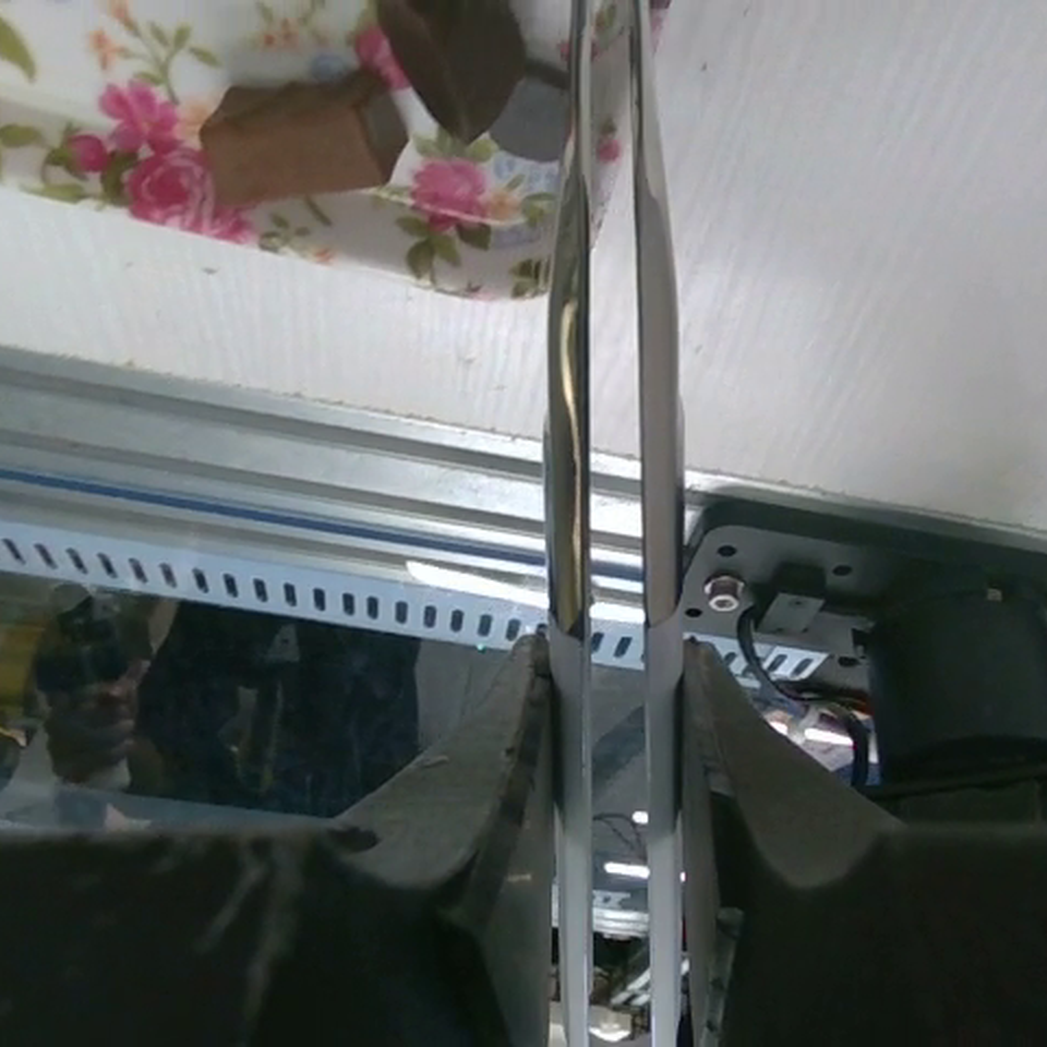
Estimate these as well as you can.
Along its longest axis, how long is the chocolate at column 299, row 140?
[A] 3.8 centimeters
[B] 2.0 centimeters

[A] 3.8 centimeters

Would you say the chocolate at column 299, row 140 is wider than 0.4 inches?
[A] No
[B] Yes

[B] Yes

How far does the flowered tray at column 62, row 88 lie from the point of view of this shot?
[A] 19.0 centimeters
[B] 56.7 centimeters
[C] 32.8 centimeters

[A] 19.0 centimeters

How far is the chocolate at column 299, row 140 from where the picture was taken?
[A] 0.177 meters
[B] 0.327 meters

[A] 0.177 meters

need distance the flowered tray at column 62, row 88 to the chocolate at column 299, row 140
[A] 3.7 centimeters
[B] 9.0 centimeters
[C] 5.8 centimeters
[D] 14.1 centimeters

[C] 5.8 centimeters

